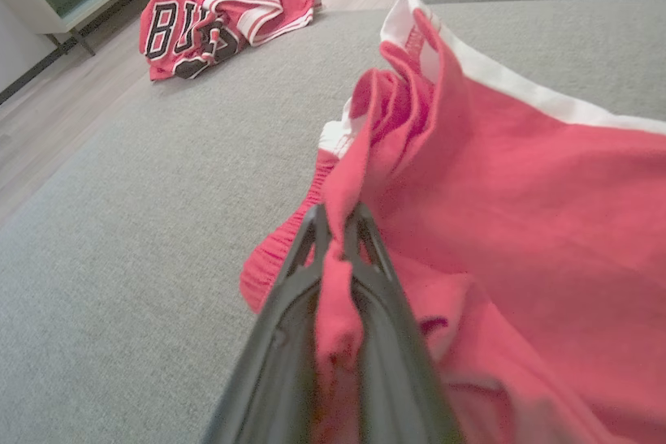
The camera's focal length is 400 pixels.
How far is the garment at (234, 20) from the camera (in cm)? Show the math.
Real size ≈ 18.4 cm
Edge pixels: (140, 34), (315, 9)
Size in the image = √((315 − 140)² + (34 − 9)²) = 177 px
Depth = focal length × real size / size in the image = 400 × 18.4 / 177 = 41.6 cm
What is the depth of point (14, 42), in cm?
186.1
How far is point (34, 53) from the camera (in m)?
1.94
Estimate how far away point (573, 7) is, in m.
0.29
